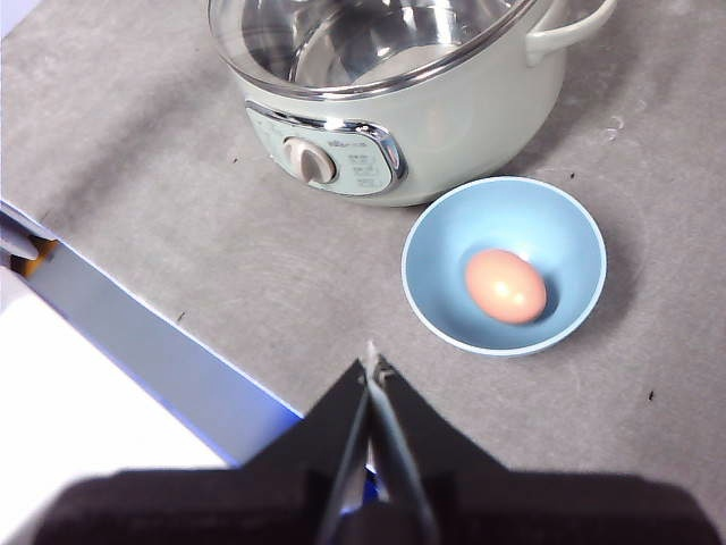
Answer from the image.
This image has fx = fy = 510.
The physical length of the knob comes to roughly 39 mm.
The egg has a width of 56 mm.
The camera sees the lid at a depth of 439 mm.
